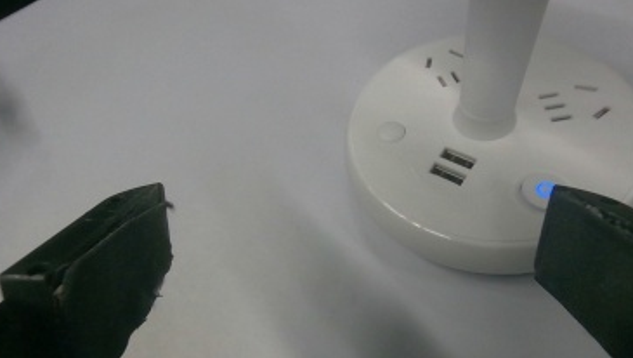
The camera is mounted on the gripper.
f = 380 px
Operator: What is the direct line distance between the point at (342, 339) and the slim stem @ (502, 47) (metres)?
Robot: About 0.12 metres.
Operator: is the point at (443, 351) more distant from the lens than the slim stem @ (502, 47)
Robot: yep
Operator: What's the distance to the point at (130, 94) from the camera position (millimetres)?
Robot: I'd estimate 272 millimetres.
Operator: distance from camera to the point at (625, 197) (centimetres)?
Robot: 13 centimetres, roughly.
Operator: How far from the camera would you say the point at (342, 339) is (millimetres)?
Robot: Looks like 151 millimetres.
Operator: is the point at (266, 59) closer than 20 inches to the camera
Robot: yep
